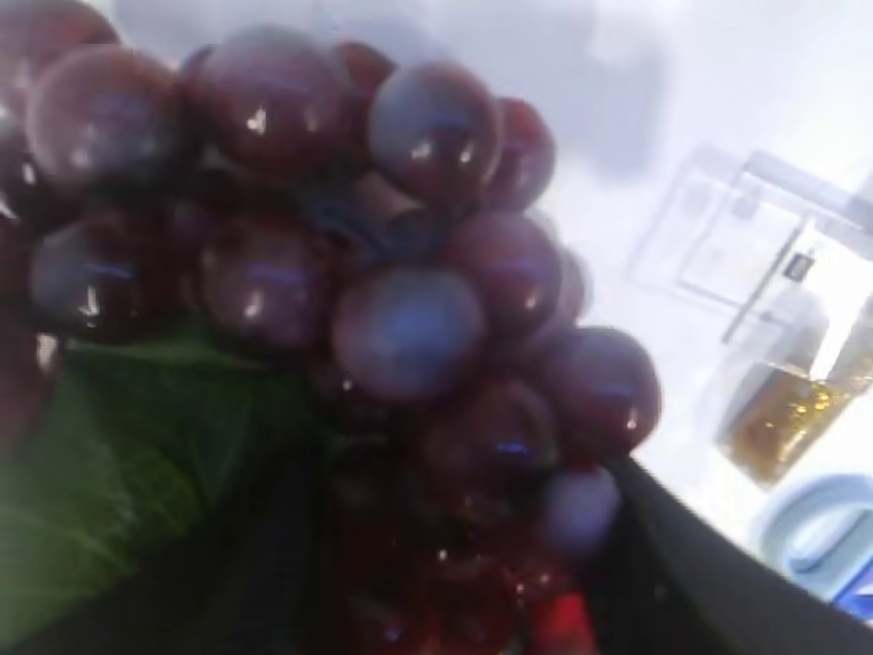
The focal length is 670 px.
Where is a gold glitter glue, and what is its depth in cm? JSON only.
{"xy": [778, 423], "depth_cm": 14.9}
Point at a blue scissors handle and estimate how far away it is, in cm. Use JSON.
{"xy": [825, 531], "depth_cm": 18.0}
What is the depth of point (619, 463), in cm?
10.4
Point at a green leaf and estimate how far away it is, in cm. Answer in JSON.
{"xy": [123, 478], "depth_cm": 9.2}
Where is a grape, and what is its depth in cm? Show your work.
Position in the image: (409, 328)
Edge pixels: (333, 335), (483, 335)
Apparent size = 483 − 333 = 150 px
Actual size ≈ 1.9 cm
Depth = focal length × actual size / apparent size = 670 × 1.9 / 150 = 8.5 cm
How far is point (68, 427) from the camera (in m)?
0.094
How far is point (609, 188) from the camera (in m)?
0.129
